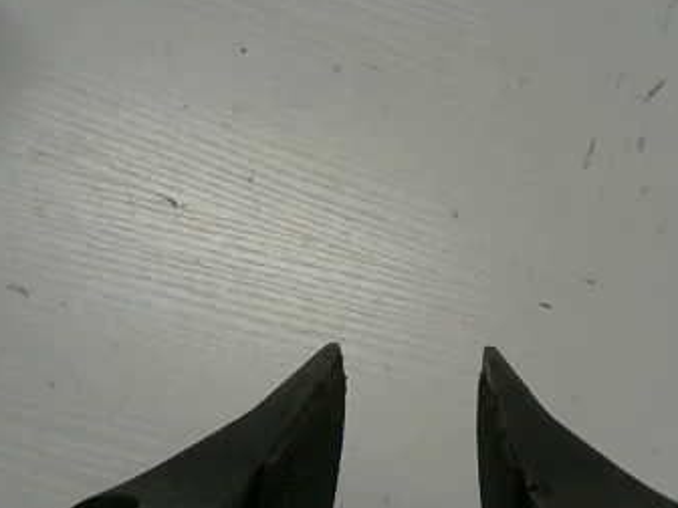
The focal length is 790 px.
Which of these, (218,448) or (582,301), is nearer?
(218,448)

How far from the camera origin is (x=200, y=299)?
30.4 cm

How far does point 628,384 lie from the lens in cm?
30.8

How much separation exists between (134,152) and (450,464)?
17.0 centimetres

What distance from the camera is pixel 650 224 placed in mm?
322

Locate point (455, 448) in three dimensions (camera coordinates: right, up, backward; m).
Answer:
(0.045, -0.075, -0.299)

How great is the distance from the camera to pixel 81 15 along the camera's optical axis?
0.32 meters

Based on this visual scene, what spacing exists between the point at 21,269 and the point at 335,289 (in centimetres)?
11.4

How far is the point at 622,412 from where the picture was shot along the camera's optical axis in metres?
0.30

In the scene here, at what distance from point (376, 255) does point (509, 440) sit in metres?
0.22

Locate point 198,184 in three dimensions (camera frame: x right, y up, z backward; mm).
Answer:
(-53, 26, -313)

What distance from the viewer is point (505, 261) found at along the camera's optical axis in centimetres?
31.5

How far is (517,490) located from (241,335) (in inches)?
8.91

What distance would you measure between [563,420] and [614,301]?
0.05m

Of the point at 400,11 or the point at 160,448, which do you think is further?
the point at 400,11

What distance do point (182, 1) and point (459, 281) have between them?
6.17 inches

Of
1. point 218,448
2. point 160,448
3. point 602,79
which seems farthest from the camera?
point 602,79

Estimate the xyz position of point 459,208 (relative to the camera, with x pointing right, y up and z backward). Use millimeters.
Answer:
(49, 18, -318)

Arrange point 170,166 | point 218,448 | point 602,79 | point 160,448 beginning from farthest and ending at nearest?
point 602,79, point 170,166, point 160,448, point 218,448

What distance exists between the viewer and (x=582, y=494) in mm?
78

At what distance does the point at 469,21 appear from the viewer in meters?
0.33

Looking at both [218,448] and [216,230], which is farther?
[216,230]

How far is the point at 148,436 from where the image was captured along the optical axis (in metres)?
0.29
